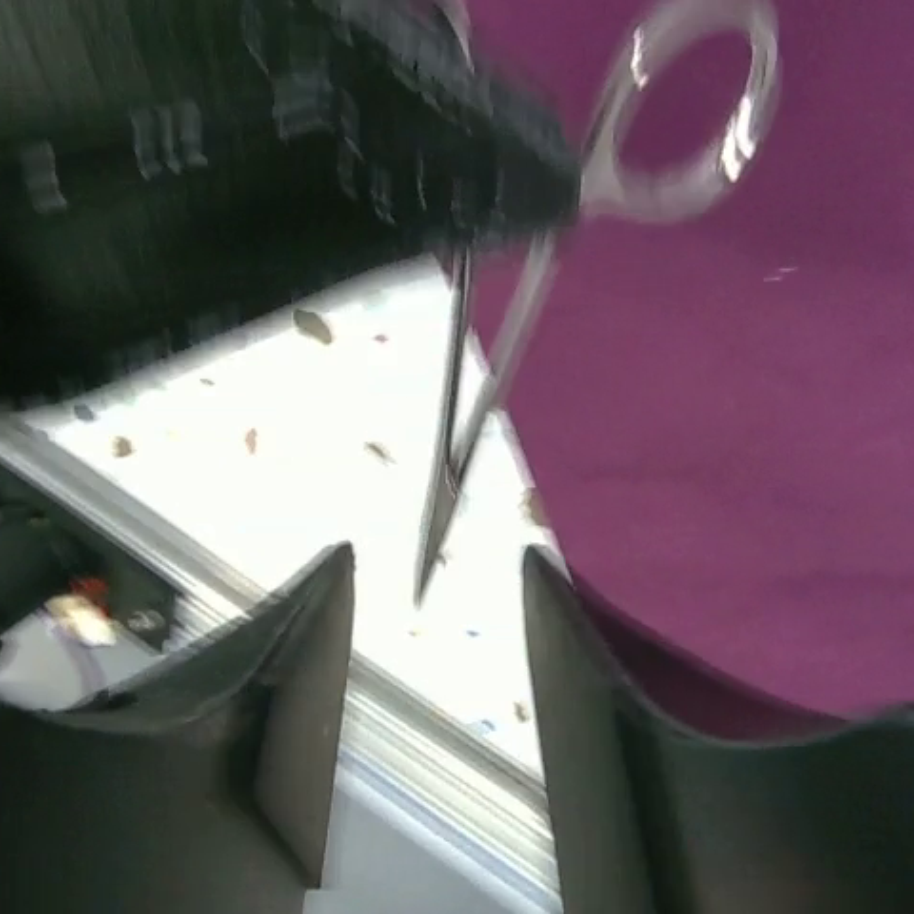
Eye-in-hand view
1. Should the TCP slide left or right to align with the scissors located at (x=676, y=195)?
Right.
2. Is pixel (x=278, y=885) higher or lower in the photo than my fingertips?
Lower.
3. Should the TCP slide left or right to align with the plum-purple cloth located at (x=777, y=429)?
Right.
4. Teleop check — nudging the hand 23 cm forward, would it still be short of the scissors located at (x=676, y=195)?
No.
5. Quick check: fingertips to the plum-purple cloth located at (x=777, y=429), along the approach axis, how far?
7.7 cm.
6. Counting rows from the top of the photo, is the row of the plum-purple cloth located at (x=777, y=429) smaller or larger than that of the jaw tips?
Smaller.
